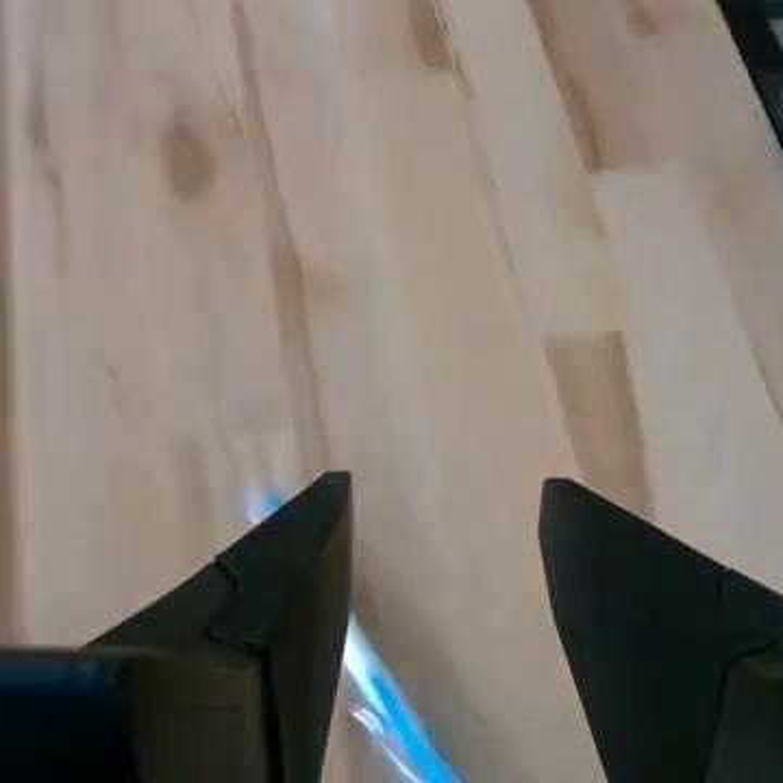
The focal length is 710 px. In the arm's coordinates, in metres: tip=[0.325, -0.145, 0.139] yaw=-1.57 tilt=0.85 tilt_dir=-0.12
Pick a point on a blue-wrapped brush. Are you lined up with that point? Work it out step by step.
Blue-wrapped brush: at (373, 697)
Where the gripper would land if lowered straight down: (369, 644)
Offset right in the picture ≈ 0.001 m
Offset up in the picture ≈ -0.014 m
Picture right, in the arm's axes = (cos(yaw), sin(yaw)) = (cos(-1.57), sin(-1.57)) = (0.001, -1.000)
Picture up, in the arm's axes = (-sin(yaw), cos(yaw)) = (1.000, 0.001)
Move = offset right × picture right + offset up × picture up = 0.001 × (0.001, -1.000) + (-0.014) × (1.000, 0.001) = (-0.014, -0.001) m
Goal = tip + move = (0.325, -0.145) + (-0.014, -0.001) = (0.311, -0.146) m
Length of the move = √((-0.014)² + (-0.001)²) = 0.014 m
Lined up (within 0.02 m)? 0.014 < 0.02, so yes
